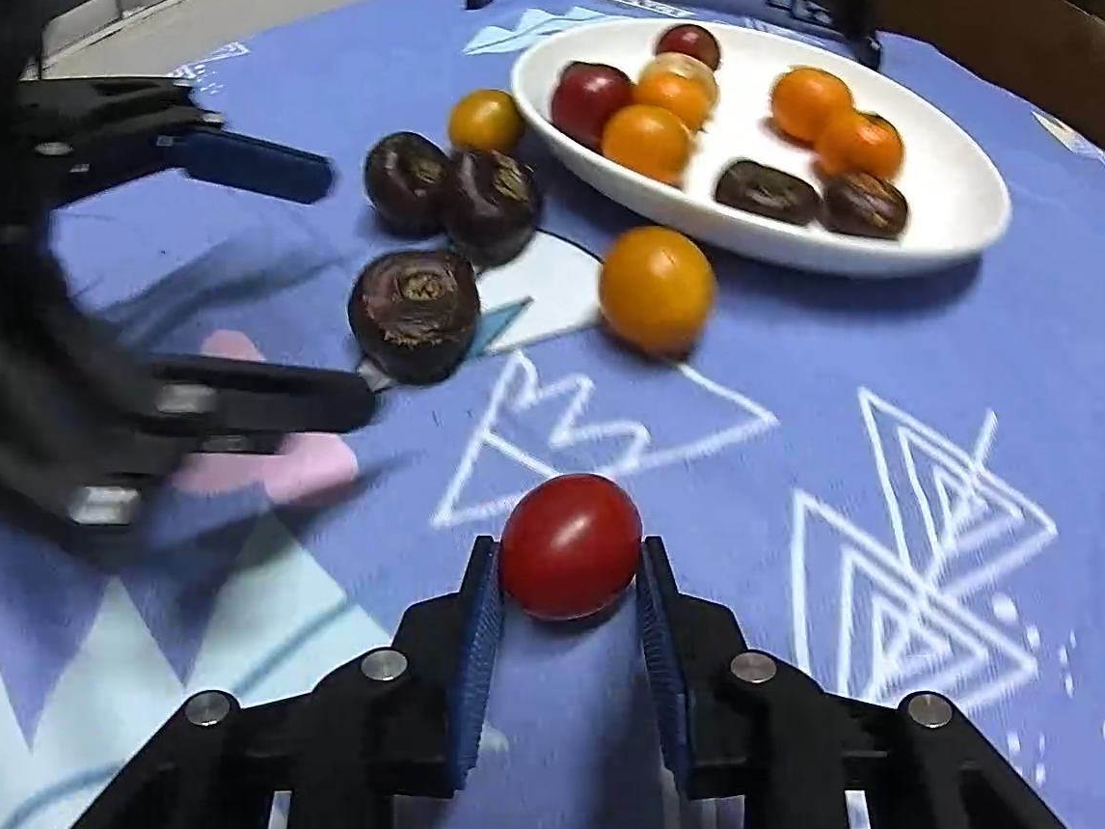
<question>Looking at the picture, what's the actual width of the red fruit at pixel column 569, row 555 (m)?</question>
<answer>0.029</answer>
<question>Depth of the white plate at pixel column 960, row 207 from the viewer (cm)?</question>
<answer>23.6</answer>
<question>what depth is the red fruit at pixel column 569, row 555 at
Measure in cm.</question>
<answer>11.2</answer>
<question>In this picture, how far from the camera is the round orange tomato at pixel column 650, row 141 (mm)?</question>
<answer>210</answer>
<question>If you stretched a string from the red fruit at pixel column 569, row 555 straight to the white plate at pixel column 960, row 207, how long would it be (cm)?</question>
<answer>26.2</answer>
